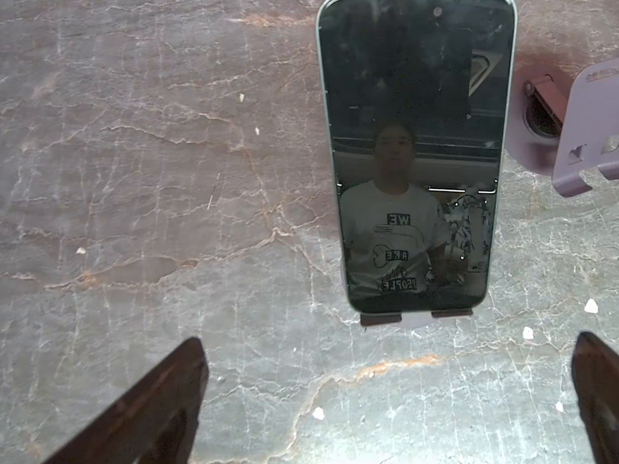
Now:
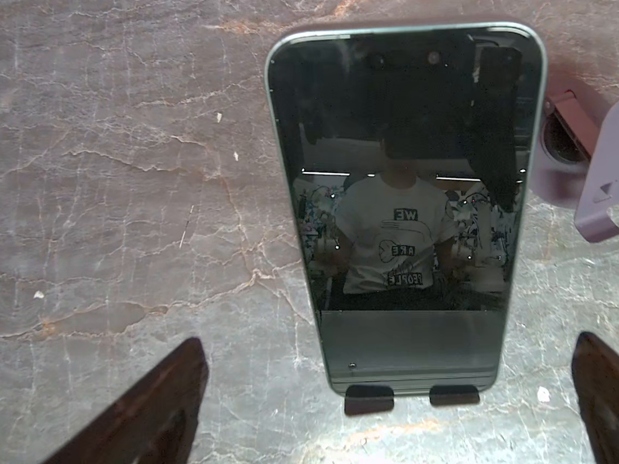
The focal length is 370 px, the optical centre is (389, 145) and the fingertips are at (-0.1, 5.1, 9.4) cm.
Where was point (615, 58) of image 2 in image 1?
[587, 49]
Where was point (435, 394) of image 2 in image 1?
[436, 311]
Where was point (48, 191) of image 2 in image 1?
[89, 160]
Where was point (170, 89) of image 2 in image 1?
[198, 73]
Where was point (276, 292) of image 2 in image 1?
[293, 247]
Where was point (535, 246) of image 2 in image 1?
[519, 207]
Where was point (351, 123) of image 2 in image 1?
[373, 80]
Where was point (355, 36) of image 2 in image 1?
out of view
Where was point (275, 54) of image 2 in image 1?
[324, 9]
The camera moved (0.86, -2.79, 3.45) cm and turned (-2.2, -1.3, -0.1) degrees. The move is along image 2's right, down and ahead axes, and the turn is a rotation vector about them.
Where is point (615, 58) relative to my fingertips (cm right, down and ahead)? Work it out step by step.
In image 1: (587, 49)
Lens distortion: small
Corrected for the turn = (587, 49) rotated by (2.2, 1.3, 0.1) degrees = (600, 33)
Parallax in y = 33 − 58 = -25 px
Pixels from centre = 33 − 145 = -112 px
Depth = (focal length × move down − pixels from centre × move ahead) / parallax = (370 × (-2.79) − (-112) × 3.45) / (-25) = (-1032.3 − (-386.4)) / (-25) = -645.9 / (-25) = 25.8 cm
Right of the camera ≈ 15.8 cm
Down from the camera ≈ -5.7 cm
Offset = (right, down, depth) − fingertips = (15.8, -5.7, 25.8) − (-0.1, 5.1, 9.4) = (15.9, -10.8, 16.4) cm
Between the fingers? no
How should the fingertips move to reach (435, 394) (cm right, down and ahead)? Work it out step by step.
In image 1: (436, 311)
Lens distortion: small
Corrected for the turn = (436, 311) rotated by (2.2, 1.3, 0.1) degrees = (443, 295)
Parallax in y = 295 − 394 = -99 px
Pixels from centre = 295 − 145 = 150 px
Depth = (focal length × move down − pixels from centre × move ahead) / parallax = (370 × (-2.79) − 150 × 3.45) / (-99) = (-1032.3 − 517.5) / (-99) = -1549.8 / (-99) = 15.7 cm
Right of the camera ≈ 2.0 cm
Down from the camera ≈ 9.9 cm
Offset = (right, down, depth) − fingertips = (2.0, 9.9, 15.7) − (-0.1, 5.1, 9.4) = (2.1, 4.8, 6.3) cm
Between the fingers? no
